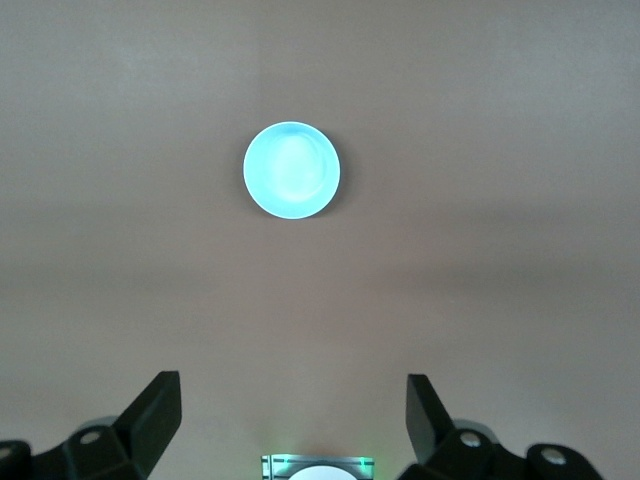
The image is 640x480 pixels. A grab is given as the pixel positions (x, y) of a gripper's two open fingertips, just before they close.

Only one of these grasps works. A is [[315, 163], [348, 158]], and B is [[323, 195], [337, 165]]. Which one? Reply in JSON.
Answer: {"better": "A", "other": "too_narrow"}

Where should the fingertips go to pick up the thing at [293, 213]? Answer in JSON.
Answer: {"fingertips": [[289, 186], [305, 225]]}

